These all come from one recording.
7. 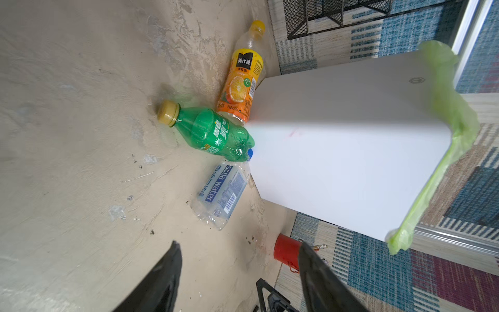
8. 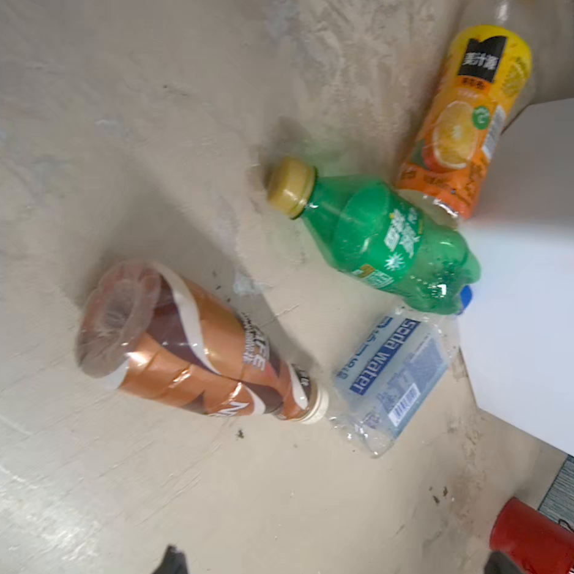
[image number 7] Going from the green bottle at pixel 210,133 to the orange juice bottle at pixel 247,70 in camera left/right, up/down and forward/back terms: 54 mm to the right, 111 mm up and 66 mm forward.
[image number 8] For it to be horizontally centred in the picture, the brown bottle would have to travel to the right.
